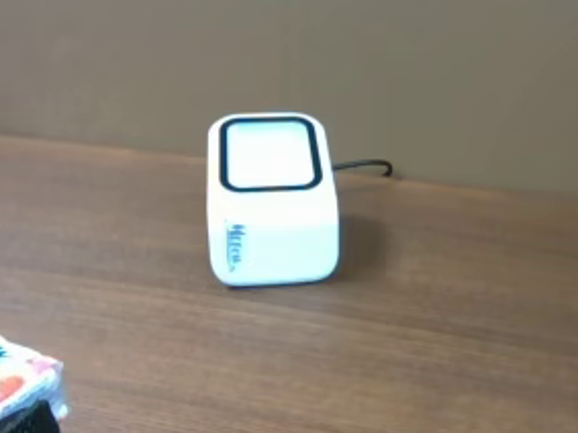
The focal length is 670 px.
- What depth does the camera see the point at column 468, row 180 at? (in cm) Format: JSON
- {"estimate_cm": 61.4}
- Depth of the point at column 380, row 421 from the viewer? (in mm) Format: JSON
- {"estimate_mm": 352}
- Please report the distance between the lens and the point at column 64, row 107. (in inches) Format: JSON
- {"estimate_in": 28.5}
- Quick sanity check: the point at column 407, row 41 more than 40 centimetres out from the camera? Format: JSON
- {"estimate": true}
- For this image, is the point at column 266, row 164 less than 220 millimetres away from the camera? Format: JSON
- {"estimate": false}
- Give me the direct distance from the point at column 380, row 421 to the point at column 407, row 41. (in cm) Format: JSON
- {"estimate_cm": 34.9}
